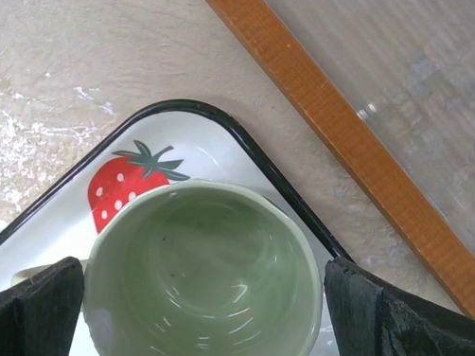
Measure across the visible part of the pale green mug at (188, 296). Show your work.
Actual span: about 8.3 cm
Edge pixels: (84, 296), (322, 296)
Span in the image = 322 - 84 = 238 px
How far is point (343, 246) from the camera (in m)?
0.23
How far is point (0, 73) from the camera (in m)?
0.24
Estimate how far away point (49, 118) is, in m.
0.24
